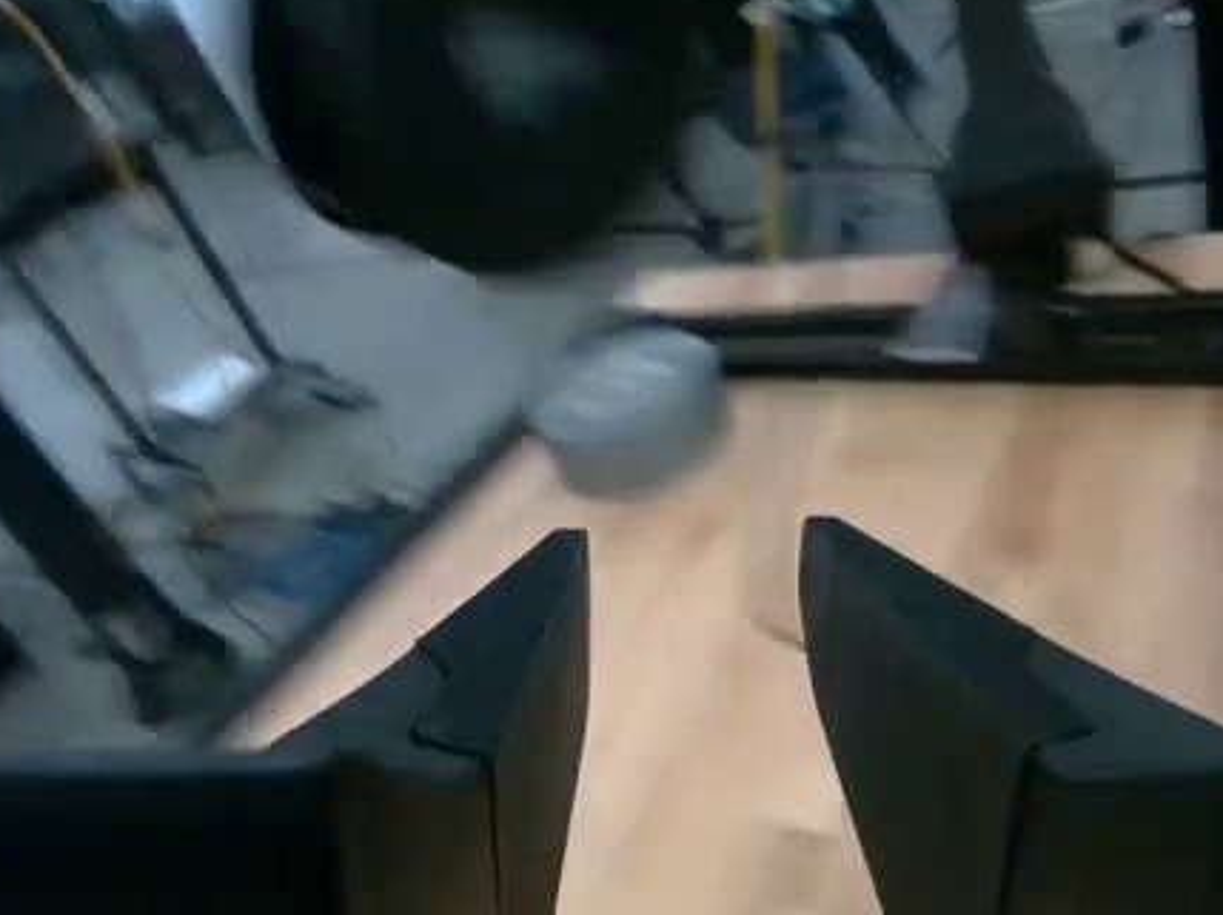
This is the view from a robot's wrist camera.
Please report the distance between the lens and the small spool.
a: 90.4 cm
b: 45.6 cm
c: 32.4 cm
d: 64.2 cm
d: 64.2 cm
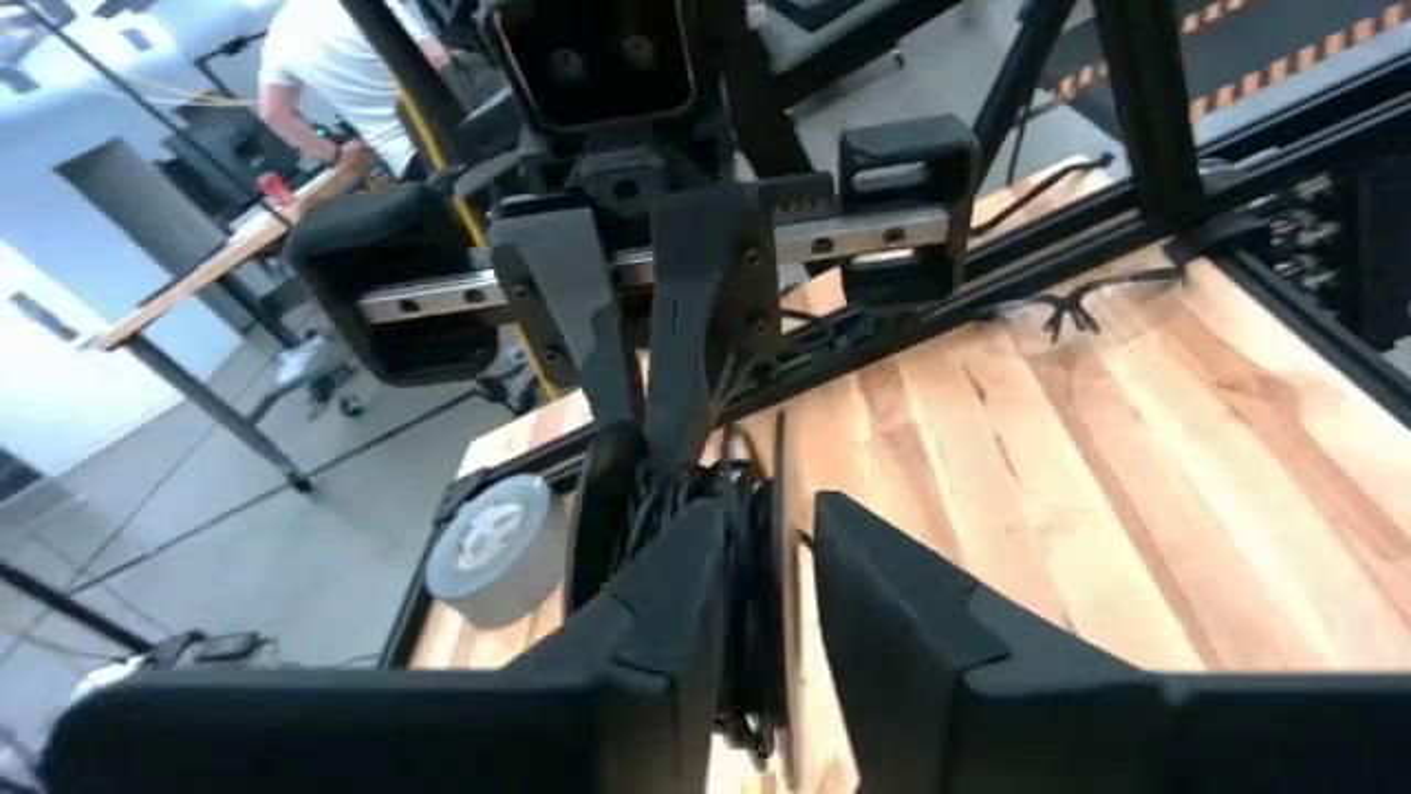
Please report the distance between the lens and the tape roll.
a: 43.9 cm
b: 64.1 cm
b: 64.1 cm
